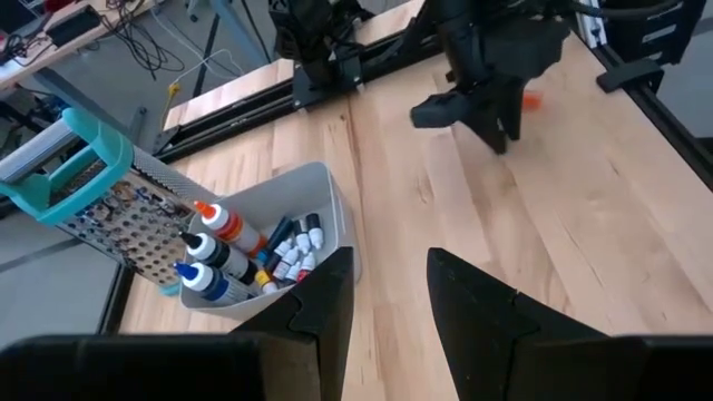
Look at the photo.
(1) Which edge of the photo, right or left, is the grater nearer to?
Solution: left
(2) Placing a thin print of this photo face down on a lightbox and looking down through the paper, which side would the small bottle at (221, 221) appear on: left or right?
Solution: right
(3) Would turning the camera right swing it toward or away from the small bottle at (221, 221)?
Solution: away from
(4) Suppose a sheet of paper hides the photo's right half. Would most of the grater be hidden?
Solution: no
